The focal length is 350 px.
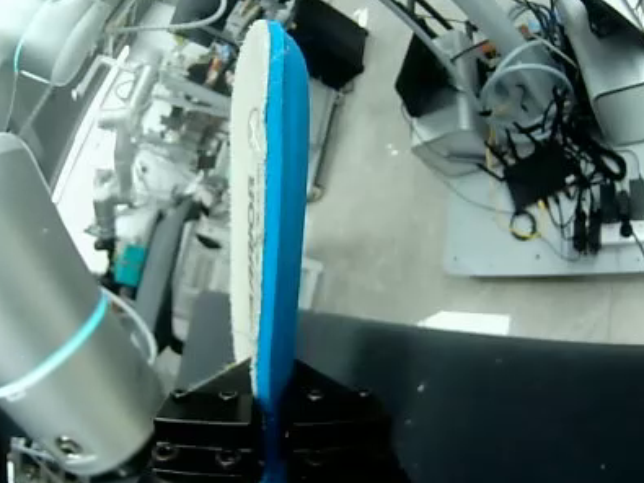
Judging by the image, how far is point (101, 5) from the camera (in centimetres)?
32.3

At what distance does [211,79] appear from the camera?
211.0 centimetres

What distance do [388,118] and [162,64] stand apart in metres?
1.29

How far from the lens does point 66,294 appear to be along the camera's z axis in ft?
0.42

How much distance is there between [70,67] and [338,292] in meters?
1.39

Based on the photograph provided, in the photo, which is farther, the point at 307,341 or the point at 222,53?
the point at 222,53

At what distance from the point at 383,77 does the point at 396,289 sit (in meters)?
1.21

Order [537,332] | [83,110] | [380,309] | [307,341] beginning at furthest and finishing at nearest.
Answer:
[83,110] > [380,309] > [537,332] > [307,341]

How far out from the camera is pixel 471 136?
2.782 ft

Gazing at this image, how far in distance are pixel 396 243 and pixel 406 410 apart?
115.4 cm

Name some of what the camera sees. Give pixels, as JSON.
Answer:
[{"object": "insole", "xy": [269, 212]}]

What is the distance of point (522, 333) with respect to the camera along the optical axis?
0.82 meters

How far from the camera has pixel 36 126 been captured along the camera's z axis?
3.58m

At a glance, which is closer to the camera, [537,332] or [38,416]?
[38,416]

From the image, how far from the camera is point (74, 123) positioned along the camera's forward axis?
12.997 ft

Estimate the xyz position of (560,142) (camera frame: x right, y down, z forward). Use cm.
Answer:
(65.8, -25.8, 74.7)

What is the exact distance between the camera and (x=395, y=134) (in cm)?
156.8

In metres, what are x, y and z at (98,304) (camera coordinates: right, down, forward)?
(-0.115, 0.034, 0.151)
